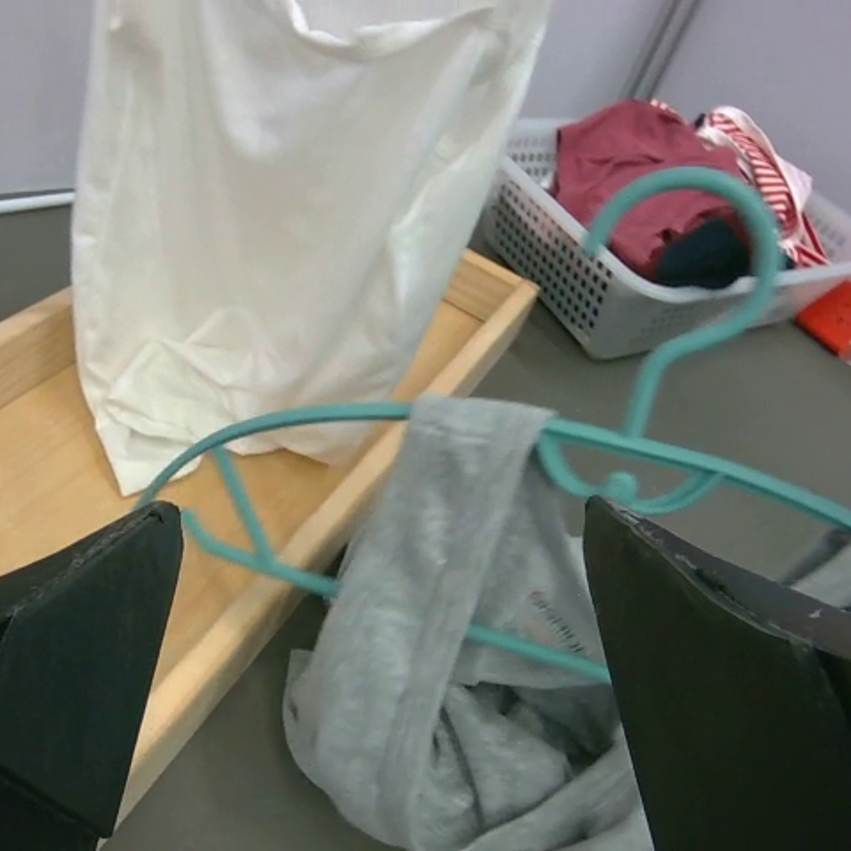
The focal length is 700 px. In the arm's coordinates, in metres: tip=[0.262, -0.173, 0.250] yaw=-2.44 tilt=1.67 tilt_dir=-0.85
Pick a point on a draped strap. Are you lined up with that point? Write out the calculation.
Draped strap: at (454, 585)
Where the gripper would land if lowered straight down: (270, 831)
Offset right in the image ≈ 0.048 m
Offset up in the image ≈ 0.048 m
Image right, in the arm's axes = (cos(yaw), sin(yaw)) = (cos(-2.44), sin(-2.44)) = (-0.764, -0.645)
Image up, in the arm's axes = (-sin(yaw), cos(yaw)) = (0.645, -0.764)
Move = offset right × image right + offset up × image up = 0.048 × (-0.764, -0.645) + 0.048 × (0.645, -0.764) = (-0.006, -0.068) m
Target = tip + move = (0.262, -0.173) + (-0.006, -0.068) = (0.256, -0.241) m
Length of the move = √((-0.006)² + (-0.068)²) = 0.068 m
Lined up (within 0.02 m)? 0.068 ≥ 0.02, so no
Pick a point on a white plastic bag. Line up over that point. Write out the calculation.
White plastic bag: at (295, 213)
Where the gripper would land if lowered straight down: (270, 831)
Offset right in the image ≈ -0.032 m (measured in the arm's xy plane; from this camera angle, the point appears right of the landing spot)
Offset up in the image ≈ 0.222 m
Image right, in the arm's axes = (cos(yaw), sin(yaw)) = (cos(-2.44), sin(-2.44)) = (-0.764, -0.645)
Image up, in the arm's axes = (-sin(yaw), cos(yaw)) = (0.645, -0.764)
Move = offset right × image right + offset up × image up = -0.032 × (-0.764, -0.645) + 0.222 × (0.645, -0.764) = (0.168, -0.149) m
Target = tip + move = (0.262, -0.173) + (0.168, -0.149) = (0.430, -0.322) m
Length of the move = √(0.168² + (-0.149)²) = 0.225 m
Lined up before the move (within 0.02 m)? 0.225 ≥ 0.02, so no
